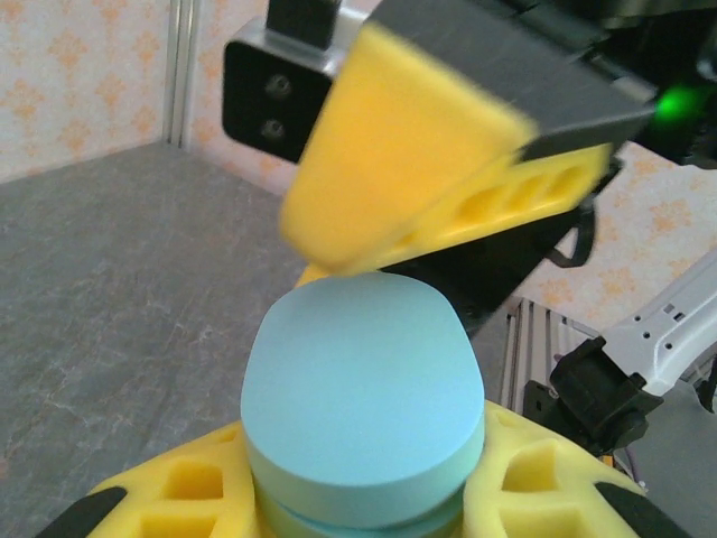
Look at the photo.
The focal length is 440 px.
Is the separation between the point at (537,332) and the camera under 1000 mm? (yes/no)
yes
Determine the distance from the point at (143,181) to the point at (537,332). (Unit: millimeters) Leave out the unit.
669
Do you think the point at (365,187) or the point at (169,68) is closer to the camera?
point at (365,187)
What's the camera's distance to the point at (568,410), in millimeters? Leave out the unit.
446
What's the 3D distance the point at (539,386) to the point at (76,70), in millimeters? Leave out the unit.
785
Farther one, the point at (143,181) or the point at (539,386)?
point at (143,181)
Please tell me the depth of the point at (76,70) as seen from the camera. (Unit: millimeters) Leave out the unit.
633
